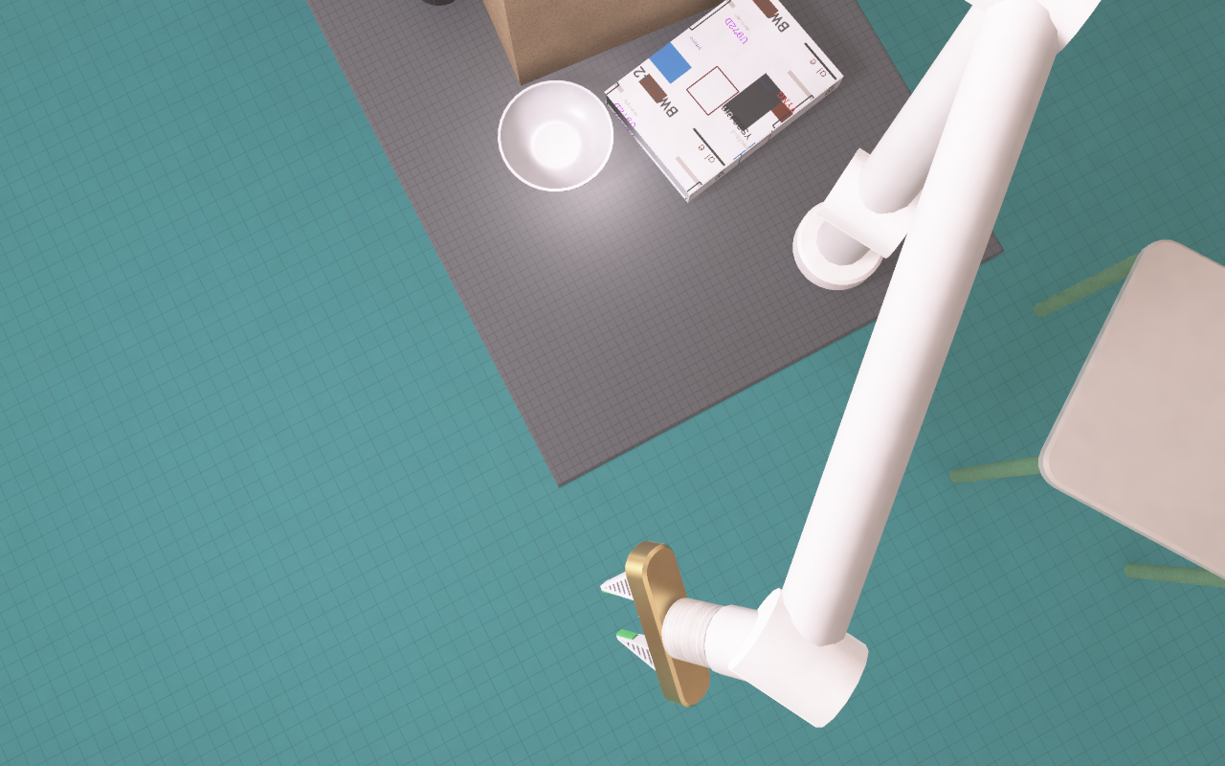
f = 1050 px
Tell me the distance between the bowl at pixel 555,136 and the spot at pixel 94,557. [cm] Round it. 141 centimeters.
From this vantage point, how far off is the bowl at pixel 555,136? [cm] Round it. 119 centimeters.
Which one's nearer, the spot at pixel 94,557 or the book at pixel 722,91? The book at pixel 722,91.
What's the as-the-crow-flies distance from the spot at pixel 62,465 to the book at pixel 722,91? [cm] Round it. 157 centimeters.
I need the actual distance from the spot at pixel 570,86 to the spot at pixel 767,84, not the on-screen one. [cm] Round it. 22 centimeters.
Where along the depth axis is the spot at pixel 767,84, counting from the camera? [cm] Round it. 117 centimeters.
